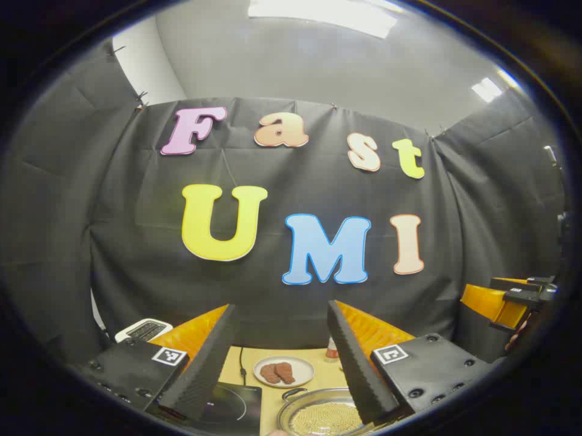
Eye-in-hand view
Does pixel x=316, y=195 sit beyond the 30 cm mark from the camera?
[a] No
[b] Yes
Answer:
b
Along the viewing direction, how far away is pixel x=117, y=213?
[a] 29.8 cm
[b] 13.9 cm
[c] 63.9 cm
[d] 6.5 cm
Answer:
c
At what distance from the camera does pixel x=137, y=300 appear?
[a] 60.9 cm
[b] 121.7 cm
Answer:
a
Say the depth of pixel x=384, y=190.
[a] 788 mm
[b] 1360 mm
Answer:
a
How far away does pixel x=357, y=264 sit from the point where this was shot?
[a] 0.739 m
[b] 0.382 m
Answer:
a
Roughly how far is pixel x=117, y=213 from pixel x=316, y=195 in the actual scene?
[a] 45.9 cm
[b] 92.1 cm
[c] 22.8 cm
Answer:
b
